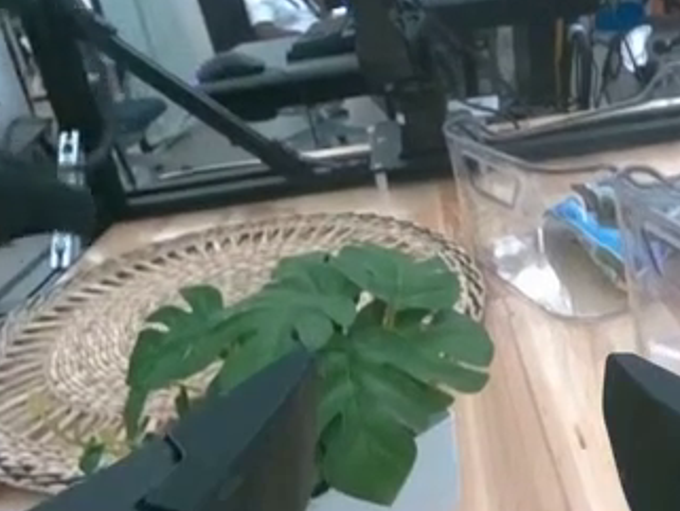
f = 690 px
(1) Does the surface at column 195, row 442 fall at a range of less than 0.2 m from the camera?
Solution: yep
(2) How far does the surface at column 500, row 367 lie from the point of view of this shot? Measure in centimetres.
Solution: approx. 40.0 cm
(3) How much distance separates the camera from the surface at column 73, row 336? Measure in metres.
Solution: approx. 0.542 m
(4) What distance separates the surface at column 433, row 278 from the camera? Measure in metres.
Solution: approx. 0.249 m
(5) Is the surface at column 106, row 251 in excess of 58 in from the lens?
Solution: nope
